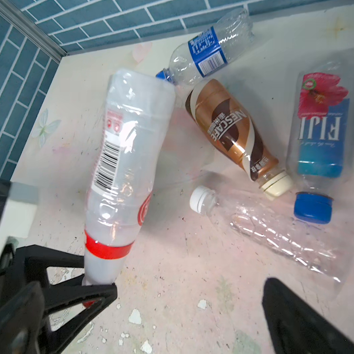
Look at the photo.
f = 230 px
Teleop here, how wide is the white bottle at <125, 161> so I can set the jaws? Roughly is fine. 5 cm, roughly.
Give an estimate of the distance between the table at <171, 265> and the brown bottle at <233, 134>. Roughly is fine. Roughly 18 cm in a straight line.
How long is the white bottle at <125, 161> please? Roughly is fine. Somewhere around 17 cm.
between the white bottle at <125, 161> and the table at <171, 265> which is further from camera The table, it's more distant.
